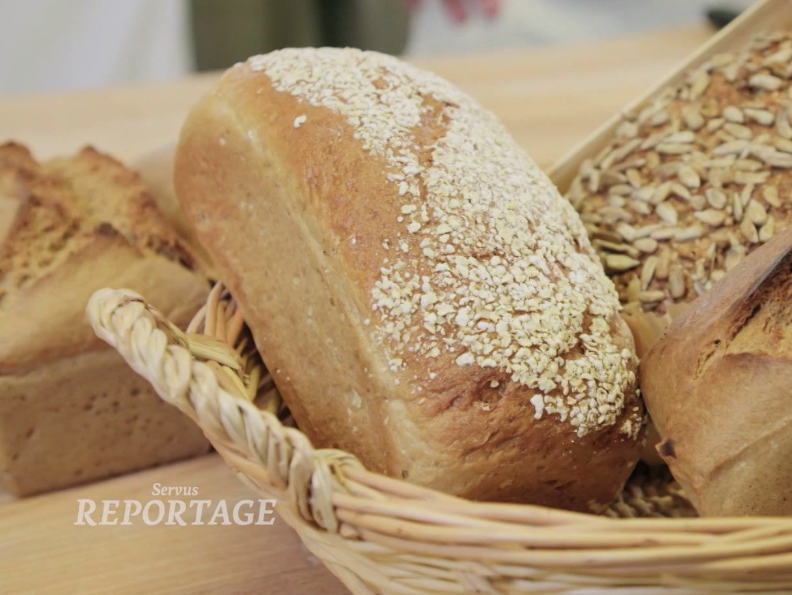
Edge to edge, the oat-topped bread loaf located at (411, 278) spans 126 millimeters.
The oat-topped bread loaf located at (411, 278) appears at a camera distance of 530 millimeters.
